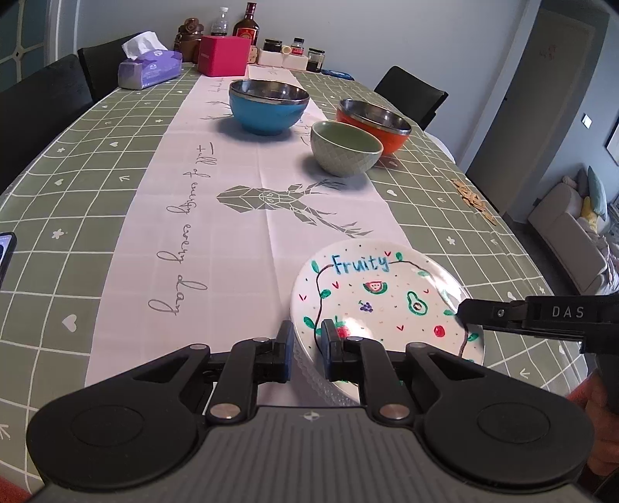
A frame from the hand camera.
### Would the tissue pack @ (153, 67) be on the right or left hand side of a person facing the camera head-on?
right

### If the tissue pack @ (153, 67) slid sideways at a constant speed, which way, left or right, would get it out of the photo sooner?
left

